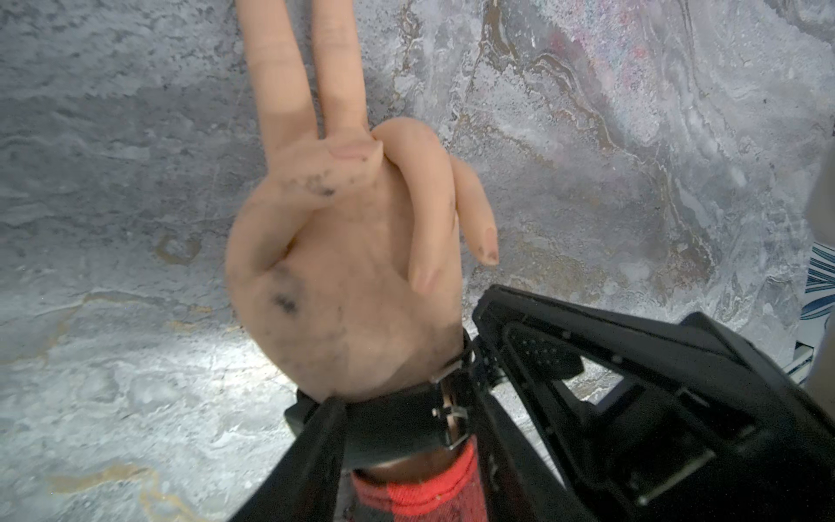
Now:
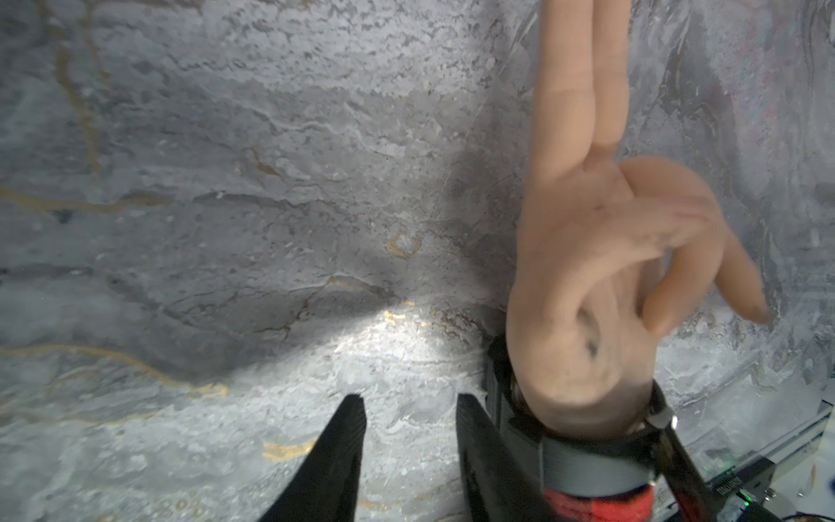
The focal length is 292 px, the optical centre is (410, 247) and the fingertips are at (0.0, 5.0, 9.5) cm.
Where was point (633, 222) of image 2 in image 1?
[285, 170]
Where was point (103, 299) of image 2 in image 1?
out of view
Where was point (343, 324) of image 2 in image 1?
[119, 342]
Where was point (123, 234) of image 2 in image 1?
out of view
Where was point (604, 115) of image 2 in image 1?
[328, 83]
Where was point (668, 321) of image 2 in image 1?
[417, 274]
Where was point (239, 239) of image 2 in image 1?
out of view
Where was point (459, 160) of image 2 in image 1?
[226, 152]
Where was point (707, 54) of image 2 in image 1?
[536, 2]
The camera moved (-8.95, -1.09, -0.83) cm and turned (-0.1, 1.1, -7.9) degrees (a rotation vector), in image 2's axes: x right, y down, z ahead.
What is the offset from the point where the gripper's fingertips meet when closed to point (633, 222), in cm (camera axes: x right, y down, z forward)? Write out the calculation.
Match in image 1: (285, 170)
Lens distortion: small
With the camera's turn undone = (285, 170) rotated by (0.1, -1.1, 7.9) degrees = (290, 152)
Parallax in x = 290 - 633 = -343 px
Pixels from centre = 290 - 410 = -120 px
Depth = (focal length × move right - pixels from centre × move ahead) / parallax = (292 × (-8.95) - (-120) × (-0.83)) / (-343) = (-2613.4 - 99.6) / (-343) = -2713 / (-343) = 7.9 cm
Right of the camera = (x - centre x) × depth / focal length = (633 - 410) × 7.9 / 292 = 6.0 cm
Down from the camera = (y - centre y) × depth / focal length = (222 - 247) × 7.9 / 292 = -0.7 cm
From the fingertips = (right, down, depth) - fingertips = (6.0, -0.7, 7.9) - (0.0, 5.0, 9.5) = (6.0, -5.7, -1.6) cm
Between the fingers? no
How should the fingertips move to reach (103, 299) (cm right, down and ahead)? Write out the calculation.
Match in image 1: out of view, so can't triangulate
Depth ≈ 8.7 cm
Right of the camera = (x - centre x) × depth / focal length = (103 - 410) × 8.7 / 292 = -9.1 cm
Down from the camera = (y - centre y) × depth / focal length = (299 - 247) × 8.7 / 292 = 1.5 cm
From the fingertips = (right, down, depth) - fingertips = (-9.1, 1.5, 8.7) - (0.0, 5.0, 9.5) = (-9.1, -3.5, -0.8) cm
Between the fingers? no
